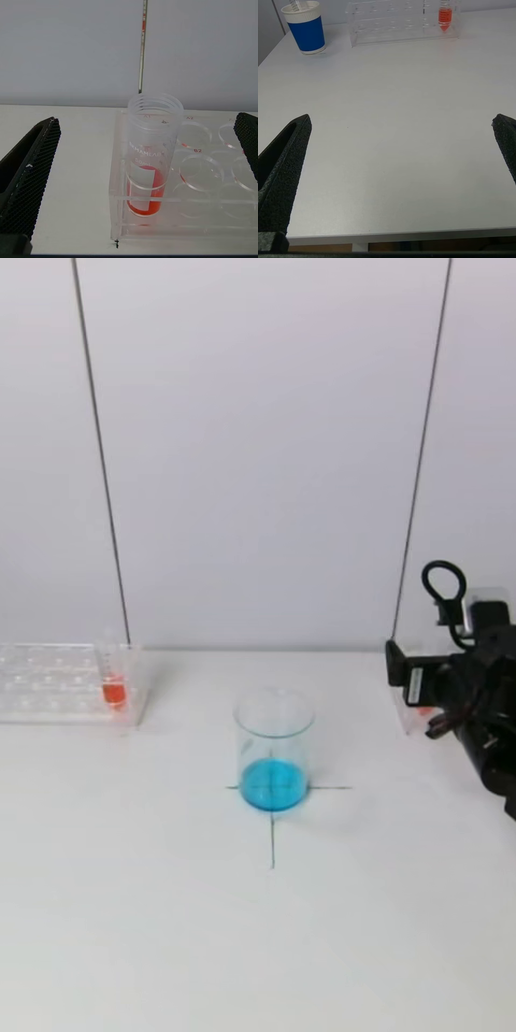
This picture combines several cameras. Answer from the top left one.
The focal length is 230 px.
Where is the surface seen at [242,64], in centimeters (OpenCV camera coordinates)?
(14.1, -8.0, 28.9)

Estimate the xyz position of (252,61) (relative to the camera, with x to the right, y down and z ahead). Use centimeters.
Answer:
(15.2, -8.3, 28.6)

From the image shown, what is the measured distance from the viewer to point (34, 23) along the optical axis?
257 mm

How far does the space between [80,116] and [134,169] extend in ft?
0.581

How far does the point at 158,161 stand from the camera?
0.146m

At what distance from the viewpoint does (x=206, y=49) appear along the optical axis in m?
0.276

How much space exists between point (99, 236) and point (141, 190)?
73 mm

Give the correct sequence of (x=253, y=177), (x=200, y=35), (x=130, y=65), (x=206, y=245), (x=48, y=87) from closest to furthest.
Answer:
1. (x=206, y=245)
2. (x=253, y=177)
3. (x=200, y=35)
4. (x=130, y=65)
5. (x=48, y=87)

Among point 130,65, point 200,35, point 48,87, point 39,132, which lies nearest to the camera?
point 39,132

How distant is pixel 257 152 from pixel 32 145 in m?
0.098

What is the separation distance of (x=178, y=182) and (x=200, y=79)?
144 millimetres

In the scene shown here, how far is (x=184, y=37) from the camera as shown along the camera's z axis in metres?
0.266

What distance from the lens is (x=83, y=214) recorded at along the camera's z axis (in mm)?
209

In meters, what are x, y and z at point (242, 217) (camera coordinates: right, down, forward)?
(0.101, 0.079, 0.206)

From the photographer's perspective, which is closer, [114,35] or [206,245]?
[206,245]

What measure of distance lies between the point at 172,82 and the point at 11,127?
0.695ft

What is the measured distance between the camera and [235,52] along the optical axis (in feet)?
0.913

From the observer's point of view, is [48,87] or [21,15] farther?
[48,87]

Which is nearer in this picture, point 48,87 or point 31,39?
point 31,39

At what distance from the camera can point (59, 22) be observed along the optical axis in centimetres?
25.6

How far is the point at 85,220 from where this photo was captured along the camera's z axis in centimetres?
20.4

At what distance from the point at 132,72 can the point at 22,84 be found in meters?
0.148

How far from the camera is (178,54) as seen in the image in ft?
0.921
